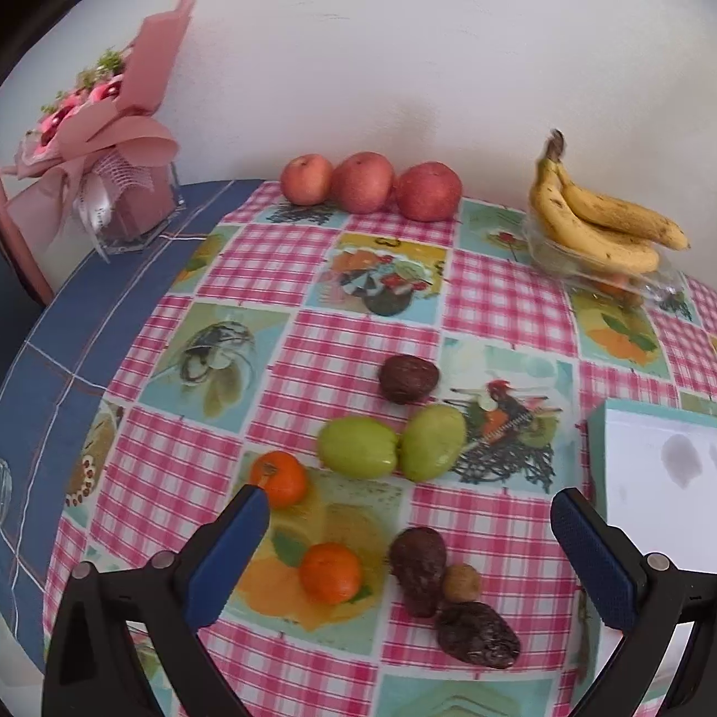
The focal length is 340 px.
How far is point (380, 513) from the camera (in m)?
0.21
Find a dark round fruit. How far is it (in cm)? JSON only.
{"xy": [408, 379], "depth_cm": 22.8}
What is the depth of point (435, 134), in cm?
34.6
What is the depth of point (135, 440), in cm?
21.0
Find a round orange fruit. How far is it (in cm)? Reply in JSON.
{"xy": [329, 571], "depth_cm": 16.0}
